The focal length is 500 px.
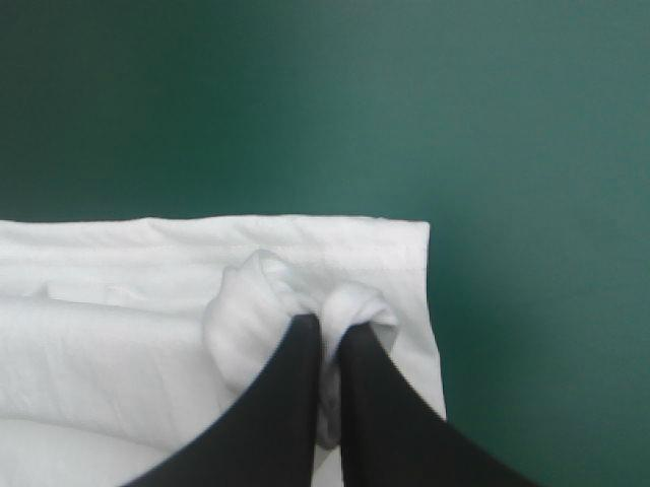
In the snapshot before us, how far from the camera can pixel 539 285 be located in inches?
7.20

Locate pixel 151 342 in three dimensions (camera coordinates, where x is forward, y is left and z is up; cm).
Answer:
(17.6, 6.0, -4.3)

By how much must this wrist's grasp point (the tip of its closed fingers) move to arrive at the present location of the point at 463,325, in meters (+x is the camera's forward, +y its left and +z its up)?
(0.065, -0.051, -0.007)

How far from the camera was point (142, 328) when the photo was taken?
0.588 feet

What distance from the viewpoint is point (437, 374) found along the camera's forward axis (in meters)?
0.180

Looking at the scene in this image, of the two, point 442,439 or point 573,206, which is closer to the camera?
point 442,439

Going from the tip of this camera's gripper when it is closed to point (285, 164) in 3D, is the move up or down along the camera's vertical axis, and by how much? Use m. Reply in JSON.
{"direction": "up", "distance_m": 0.054}

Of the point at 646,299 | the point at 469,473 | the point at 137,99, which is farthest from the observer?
the point at 137,99

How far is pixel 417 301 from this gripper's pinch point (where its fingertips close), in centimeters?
6.6

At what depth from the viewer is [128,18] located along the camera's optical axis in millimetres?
221

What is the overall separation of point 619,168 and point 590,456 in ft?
0.333

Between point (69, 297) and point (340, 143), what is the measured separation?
12.4cm

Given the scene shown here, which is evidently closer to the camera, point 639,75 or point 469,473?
point 469,473

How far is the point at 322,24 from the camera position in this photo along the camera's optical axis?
0.668 feet

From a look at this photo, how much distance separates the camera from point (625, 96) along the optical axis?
180 millimetres

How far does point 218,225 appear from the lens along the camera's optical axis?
19.9 centimetres

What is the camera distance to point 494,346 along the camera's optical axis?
185mm

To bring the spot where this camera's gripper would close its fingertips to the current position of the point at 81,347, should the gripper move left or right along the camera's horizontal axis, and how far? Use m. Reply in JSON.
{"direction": "left", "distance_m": 0.088}

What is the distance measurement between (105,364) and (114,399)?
1.3 cm

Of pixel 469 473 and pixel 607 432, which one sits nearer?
pixel 469 473

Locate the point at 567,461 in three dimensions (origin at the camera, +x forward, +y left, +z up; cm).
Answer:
(17.9, -8.6, -8.5)

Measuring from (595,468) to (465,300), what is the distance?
72mm

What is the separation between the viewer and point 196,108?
0.212 metres

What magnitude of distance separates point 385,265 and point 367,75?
0.249ft

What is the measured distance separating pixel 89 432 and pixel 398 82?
0.176m

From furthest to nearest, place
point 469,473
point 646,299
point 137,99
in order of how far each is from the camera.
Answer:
1. point 137,99
2. point 646,299
3. point 469,473

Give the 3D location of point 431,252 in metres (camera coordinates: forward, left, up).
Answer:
(0.191, -0.041, -0.012)
